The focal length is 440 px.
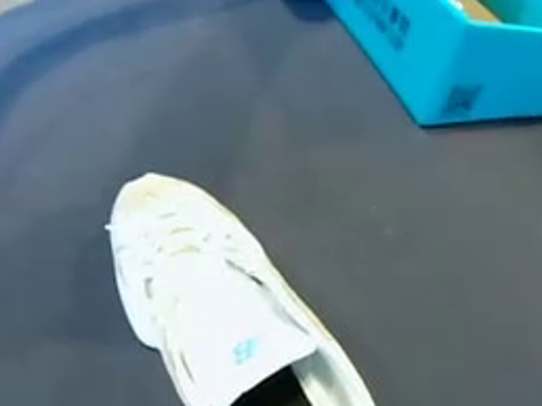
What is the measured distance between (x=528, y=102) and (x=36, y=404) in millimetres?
589

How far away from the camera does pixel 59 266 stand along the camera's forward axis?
1.178 feet

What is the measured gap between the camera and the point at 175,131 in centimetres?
45.3

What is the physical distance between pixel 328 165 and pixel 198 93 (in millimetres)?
179

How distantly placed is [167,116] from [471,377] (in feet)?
1.284

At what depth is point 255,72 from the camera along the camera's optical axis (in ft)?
1.695

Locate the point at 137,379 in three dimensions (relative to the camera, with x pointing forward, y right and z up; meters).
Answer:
(0.298, -0.104, -0.120)

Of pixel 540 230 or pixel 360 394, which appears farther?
pixel 540 230

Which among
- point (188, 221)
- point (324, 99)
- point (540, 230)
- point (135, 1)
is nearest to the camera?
point (188, 221)

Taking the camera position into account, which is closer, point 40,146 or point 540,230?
point 540,230

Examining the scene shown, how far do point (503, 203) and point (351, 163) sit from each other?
0.158m

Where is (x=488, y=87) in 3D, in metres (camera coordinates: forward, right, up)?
(0.432, 0.223, 0.137)

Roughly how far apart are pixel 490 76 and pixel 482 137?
0.077 meters

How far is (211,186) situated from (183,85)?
0.164m

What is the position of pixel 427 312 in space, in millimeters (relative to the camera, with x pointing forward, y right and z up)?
(329, 124, -86)

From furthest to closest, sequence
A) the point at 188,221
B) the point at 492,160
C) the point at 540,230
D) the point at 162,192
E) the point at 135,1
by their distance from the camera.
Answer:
the point at 135,1
the point at 492,160
the point at 540,230
the point at 162,192
the point at 188,221

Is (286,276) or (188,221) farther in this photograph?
(286,276)

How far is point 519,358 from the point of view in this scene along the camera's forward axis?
0.301 metres

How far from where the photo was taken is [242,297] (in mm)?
242

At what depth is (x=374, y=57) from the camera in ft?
1.737

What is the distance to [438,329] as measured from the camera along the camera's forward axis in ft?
1.050

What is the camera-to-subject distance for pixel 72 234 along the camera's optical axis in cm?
37.8

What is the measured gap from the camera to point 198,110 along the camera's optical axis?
47.3 centimetres
